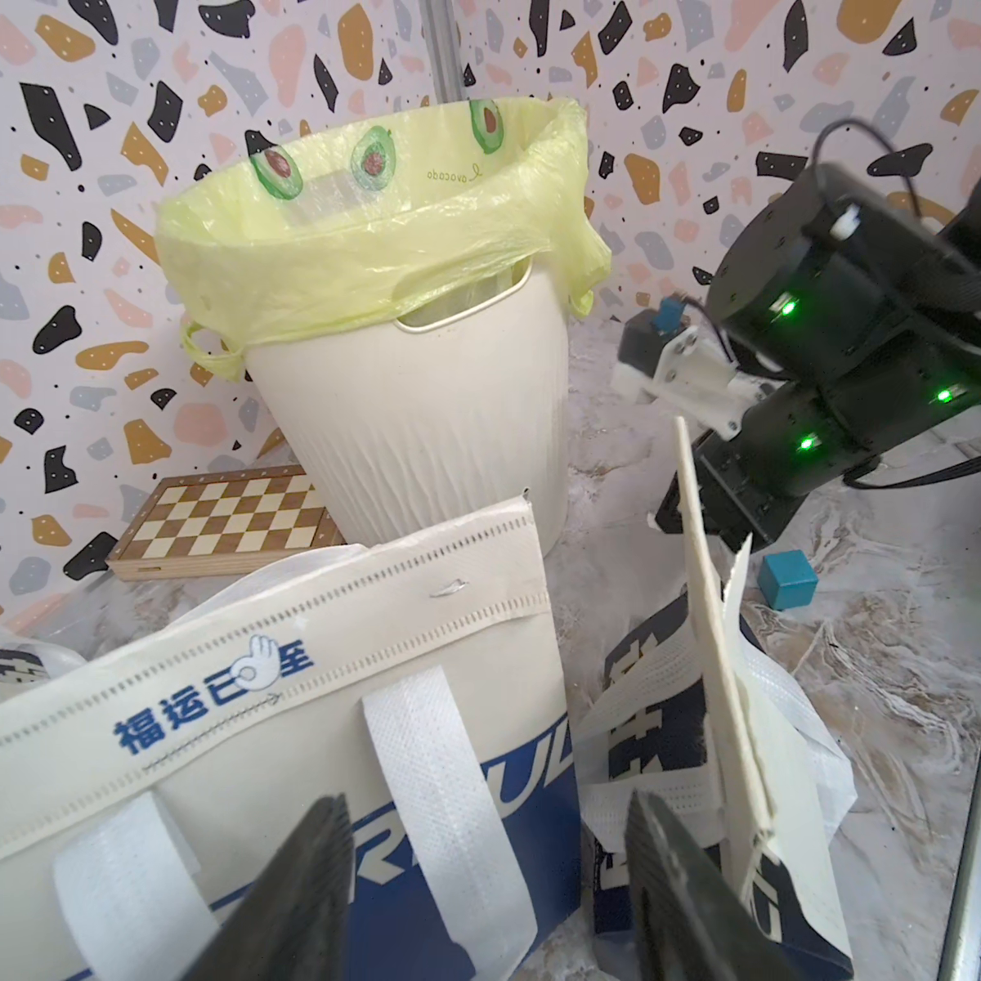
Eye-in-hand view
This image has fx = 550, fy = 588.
Relative to the jaws, the side-to-side position of the larger tote bag at (192, 766) is 8 cm left.
Along where the gripper points, the separation between its tips and the larger tote bag at (192, 766) is 4 cm.
